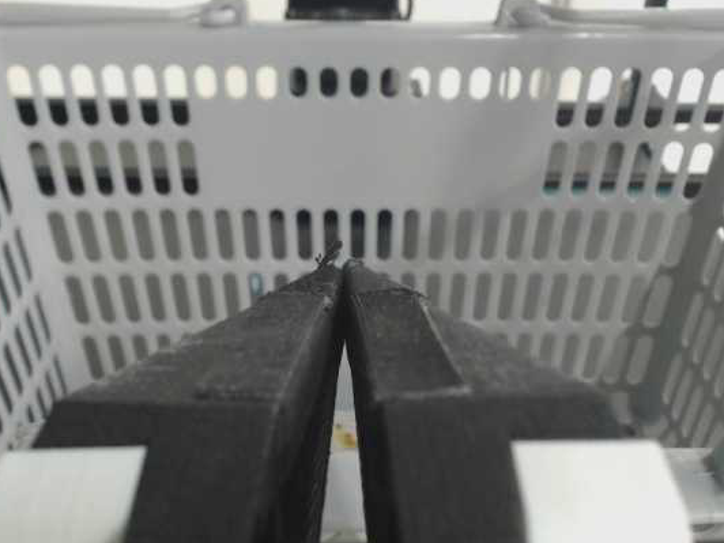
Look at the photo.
Operator: How far off is the spot at column 165, row 29 from whoever took this picture?
1) 15 inches
2) 33 inches
3) 3 inches
4) 7 inches
Robot: 1
Operator: Quick check: how far is the spot at column 63, row 17 from the spot at column 114, row 45? Round it.
Robot: 1 inch
Operator: how far away is the spot at column 128, row 44 from the camera in this shot
1) 26 inches
2) 42 inches
3) 15 inches
Robot: 3
Operator: What's the camera's distance to the spot at column 114, row 45?
1) 15 inches
2) 30 inches
Robot: 1
